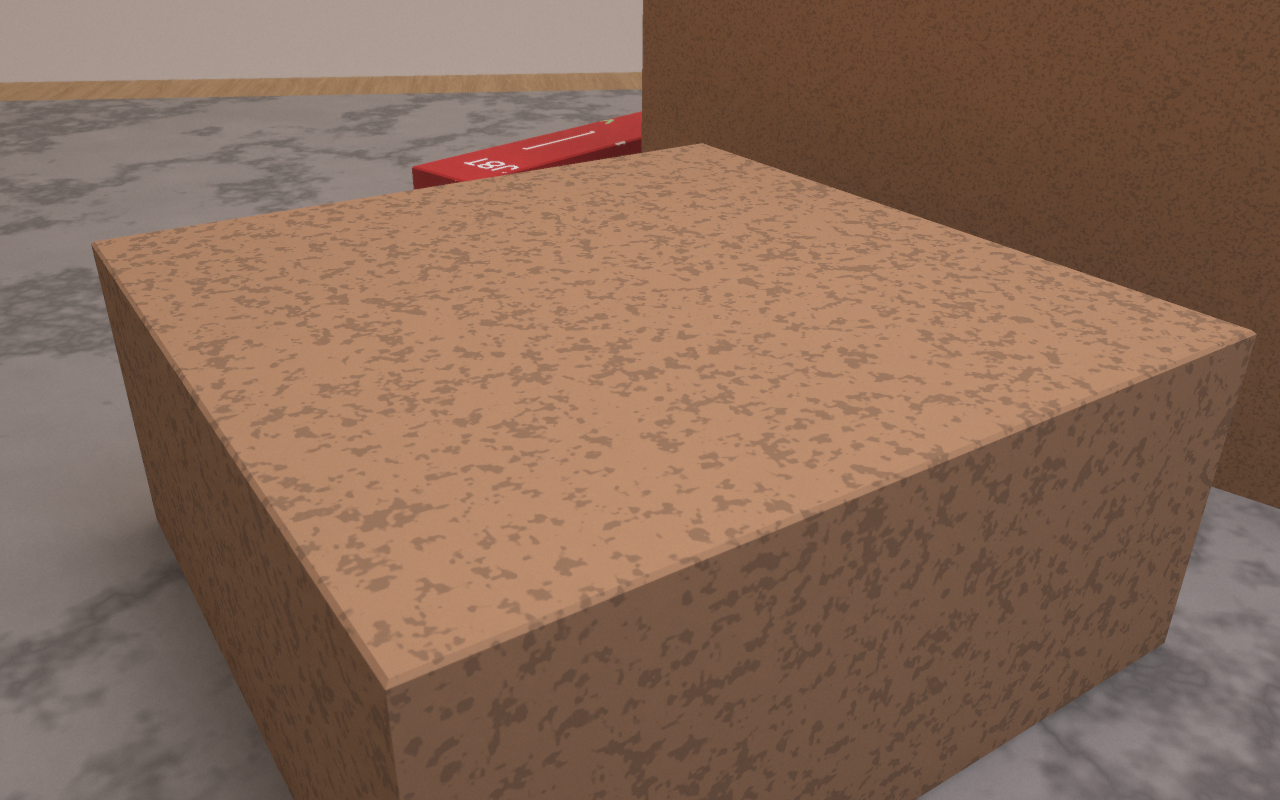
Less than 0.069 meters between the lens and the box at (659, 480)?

no

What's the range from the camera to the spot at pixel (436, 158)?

around 0.663 meters

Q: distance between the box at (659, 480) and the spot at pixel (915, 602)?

around 0.054 meters

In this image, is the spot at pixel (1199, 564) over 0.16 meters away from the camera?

yes

